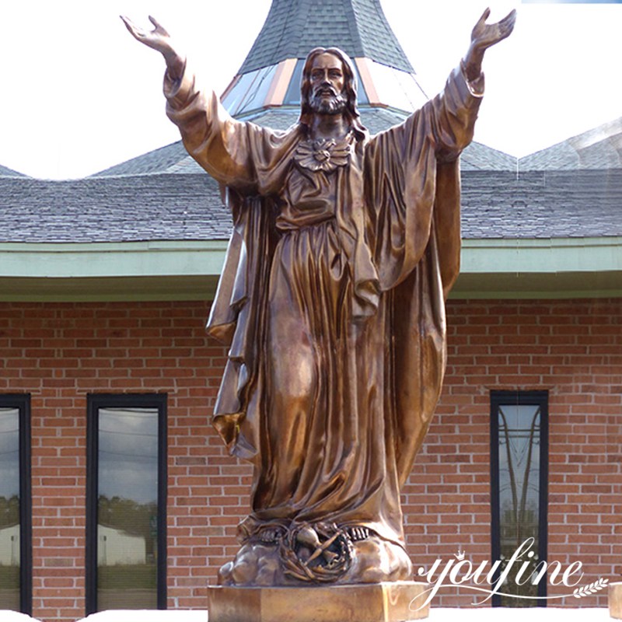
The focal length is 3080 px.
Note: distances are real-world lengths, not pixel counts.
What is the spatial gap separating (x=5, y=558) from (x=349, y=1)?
8824mm

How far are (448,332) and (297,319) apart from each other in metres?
9.52

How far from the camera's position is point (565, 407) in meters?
20.8

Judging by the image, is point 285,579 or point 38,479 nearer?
point 285,579

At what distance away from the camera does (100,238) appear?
2017cm

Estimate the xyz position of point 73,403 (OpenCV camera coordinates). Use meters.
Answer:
(-1.62, 0.63, 21.05)

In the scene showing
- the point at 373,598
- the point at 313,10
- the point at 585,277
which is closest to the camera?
the point at 373,598

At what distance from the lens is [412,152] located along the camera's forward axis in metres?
11.6

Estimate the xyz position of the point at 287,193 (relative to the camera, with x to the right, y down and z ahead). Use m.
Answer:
(-0.09, -0.44, 11.66)

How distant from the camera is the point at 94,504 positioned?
20.9 m

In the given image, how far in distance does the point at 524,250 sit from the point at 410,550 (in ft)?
7.67

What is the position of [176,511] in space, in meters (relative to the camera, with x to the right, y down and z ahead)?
(-0.90, 1.35, 20.70)

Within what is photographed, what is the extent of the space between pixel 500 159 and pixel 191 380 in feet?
16.2

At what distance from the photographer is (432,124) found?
11578 millimetres

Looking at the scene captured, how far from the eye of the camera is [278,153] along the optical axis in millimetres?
11698

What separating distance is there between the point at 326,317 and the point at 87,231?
31.1 ft

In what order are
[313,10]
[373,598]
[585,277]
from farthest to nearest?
[313,10]
[585,277]
[373,598]

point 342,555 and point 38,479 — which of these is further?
point 38,479

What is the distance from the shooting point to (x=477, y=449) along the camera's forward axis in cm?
2070

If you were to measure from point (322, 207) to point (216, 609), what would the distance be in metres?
1.57

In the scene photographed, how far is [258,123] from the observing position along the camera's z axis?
24273mm

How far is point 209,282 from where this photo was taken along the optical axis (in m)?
20.4

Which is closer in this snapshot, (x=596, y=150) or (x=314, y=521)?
(x=314, y=521)
